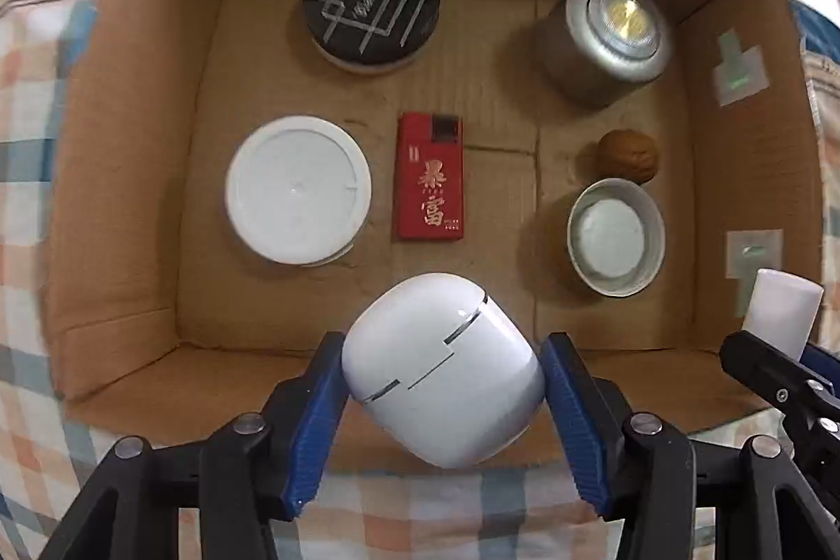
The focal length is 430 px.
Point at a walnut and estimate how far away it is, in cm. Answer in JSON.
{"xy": [628, 157], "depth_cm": 22.4}
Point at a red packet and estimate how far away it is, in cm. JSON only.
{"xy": [431, 187], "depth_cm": 22.7}
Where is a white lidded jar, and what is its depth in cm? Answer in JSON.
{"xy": [297, 197], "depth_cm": 18.3}
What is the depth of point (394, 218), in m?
0.228
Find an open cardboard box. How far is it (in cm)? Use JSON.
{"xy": [119, 89], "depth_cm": 13.4}
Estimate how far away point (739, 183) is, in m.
0.222
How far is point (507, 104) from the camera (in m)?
0.245
